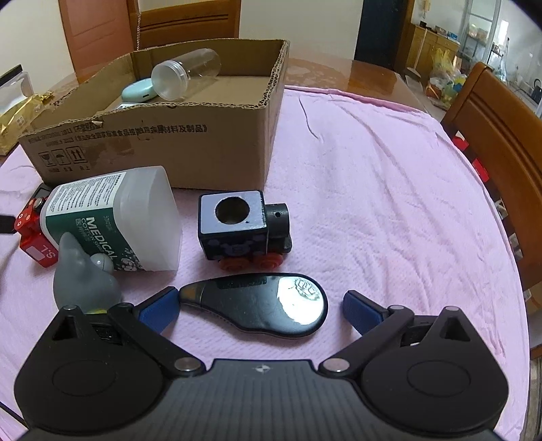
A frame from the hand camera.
[request] Pixel (92, 60) is how far from pixel (403, 45)? [meters] A rough figure will do. Answer in JSON.
[reply] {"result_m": 3.66}
[request] How far off is pixel (403, 45) from whoever took this picture? [meters] A rough figure will do. Answer in JSON.
[reply] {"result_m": 2.37}
[request] Pixel (197, 279) vs pixel (94, 263): how much deeper into the scene is the first? [meters] A rough figure will do. Answer in JSON.
[reply] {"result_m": 0.04}
[request] Is it pixel (235, 137) or pixel (410, 135) that's closer to the camera? Answer in JSON.
[reply] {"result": "pixel (235, 137)"}
[request] Say the depth of pixel (120, 101). [meters] A rough figure will do. Answer in JSON.
[reply] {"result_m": 0.28}
[request] please estimate depth for pixel (92, 60)
[meters] A rough figure will do. Answer in JSON.
[reply] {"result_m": 1.16}
[request] Any idea how far pixel (235, 137) is from pixel (120, 101)? [meters] A rough figure will do. Answer in JSON.
[reply] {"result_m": 0.26}
[request] dist pixel (197, 279) to pixel (94, 263)? [meters] A rough figure will do. Answer in JSON.
[reply] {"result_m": 0.07}
